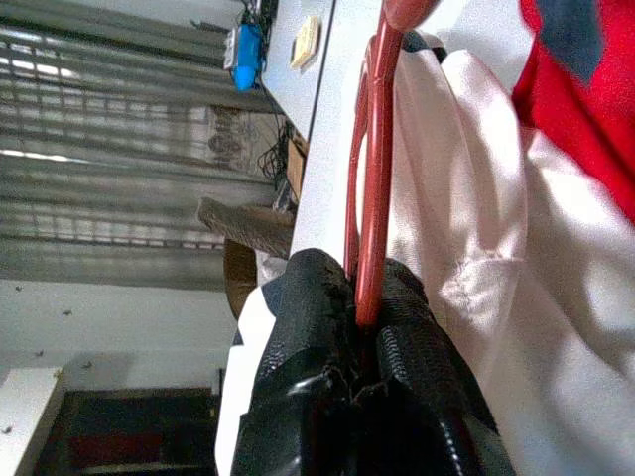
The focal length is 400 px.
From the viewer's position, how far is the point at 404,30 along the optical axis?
64 millimetres

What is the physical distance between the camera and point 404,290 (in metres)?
0.075

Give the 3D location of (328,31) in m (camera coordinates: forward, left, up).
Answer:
(0.548, -0.017, 0.279)

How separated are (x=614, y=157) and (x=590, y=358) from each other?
7.2cm

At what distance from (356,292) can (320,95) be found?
53.1cm

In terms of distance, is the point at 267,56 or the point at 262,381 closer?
the point at 262,381

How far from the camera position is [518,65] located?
17.9cm

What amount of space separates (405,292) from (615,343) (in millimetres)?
108

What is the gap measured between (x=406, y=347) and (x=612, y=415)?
0.389 ft

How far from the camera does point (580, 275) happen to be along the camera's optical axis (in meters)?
0.145

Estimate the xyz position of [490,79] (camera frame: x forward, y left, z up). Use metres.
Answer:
(0.179, -0.078, 0.069)

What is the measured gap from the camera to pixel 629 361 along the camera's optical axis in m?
0.131

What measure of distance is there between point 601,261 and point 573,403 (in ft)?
0.171

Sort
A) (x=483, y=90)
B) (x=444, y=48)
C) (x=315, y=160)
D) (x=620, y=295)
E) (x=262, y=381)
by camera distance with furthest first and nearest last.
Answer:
(x=315, y=160) > (x=444, y=48) > (x=483, y=90) > (x=620, y=295) > (x=262, y=381)

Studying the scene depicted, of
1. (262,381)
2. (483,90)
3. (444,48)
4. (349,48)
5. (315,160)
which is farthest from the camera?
(315,160)

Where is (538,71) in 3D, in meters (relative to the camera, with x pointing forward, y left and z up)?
(0.168, -0.094, 0.069)

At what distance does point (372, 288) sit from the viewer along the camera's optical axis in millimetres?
66

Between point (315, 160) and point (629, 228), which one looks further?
point (315, 160)

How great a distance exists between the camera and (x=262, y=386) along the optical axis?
0.061 m

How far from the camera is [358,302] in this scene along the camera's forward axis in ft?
0.222

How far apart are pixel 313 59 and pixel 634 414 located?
0.596 meters

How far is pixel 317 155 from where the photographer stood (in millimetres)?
563

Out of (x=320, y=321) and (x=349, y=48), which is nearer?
(x=320, y=321)
